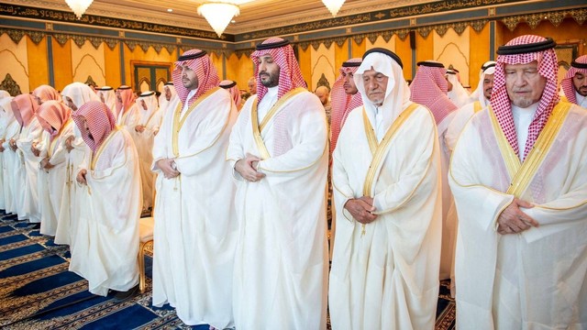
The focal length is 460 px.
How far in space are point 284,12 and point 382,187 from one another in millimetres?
10507

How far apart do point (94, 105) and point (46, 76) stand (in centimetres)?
802

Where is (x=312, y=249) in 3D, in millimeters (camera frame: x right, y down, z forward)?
(109, 492, 2658)

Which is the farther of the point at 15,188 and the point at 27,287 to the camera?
the point at 15,188

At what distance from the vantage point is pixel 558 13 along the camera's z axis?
8.75 m

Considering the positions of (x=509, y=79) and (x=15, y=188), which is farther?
(x=15, y=188)

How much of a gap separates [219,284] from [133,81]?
9.91 meters

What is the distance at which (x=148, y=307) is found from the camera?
3.37 m

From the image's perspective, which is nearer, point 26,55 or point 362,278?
point 362,278

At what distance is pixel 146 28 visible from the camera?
11773 millimetres

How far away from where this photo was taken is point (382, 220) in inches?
88.7

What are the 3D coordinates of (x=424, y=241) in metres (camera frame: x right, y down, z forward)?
(0.65, 0.38, 2.27)

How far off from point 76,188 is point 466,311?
3659 mm

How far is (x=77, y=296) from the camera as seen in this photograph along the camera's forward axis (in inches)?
142

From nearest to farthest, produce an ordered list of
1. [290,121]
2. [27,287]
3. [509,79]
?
1. [509,79]
2. [290,121]
3. [27,287]

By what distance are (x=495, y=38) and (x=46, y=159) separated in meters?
8.62

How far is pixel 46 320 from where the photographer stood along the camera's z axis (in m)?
3.22

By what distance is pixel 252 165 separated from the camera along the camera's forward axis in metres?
2.67

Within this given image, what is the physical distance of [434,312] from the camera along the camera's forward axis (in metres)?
2.28

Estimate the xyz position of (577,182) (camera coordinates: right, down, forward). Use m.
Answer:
(1.10, 0.07, 1.77)

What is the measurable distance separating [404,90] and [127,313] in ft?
8.03

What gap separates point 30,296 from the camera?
364 centimetres

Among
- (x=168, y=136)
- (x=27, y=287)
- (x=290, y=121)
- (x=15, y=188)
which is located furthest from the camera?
(x=15, y=188)
